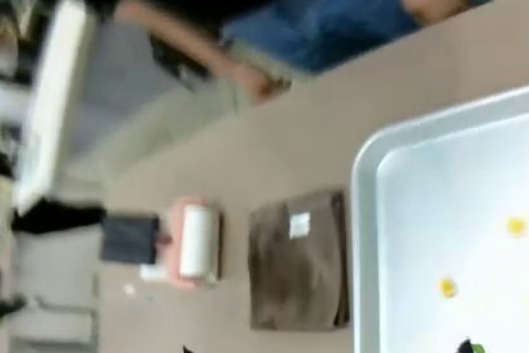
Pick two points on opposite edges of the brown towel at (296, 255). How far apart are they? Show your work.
Real span ≈ 16.3 cm
Opposite edges: (294, 199), (300, 330)
Span in pixels = √((300 − 294)² + (330 − 199)²) = 131 px
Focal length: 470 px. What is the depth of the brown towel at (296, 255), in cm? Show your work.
Depth = focal length × real span / span in pixels = 470 × 16.3 / 131 = 58.5 cm
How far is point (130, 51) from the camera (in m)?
3.292
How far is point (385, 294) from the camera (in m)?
0.483
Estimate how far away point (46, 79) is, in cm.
187.2
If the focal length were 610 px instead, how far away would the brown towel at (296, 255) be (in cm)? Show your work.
Depth = focal length × real span / span in pixels = 610 × 16.3 / 131 = 75.9 cm
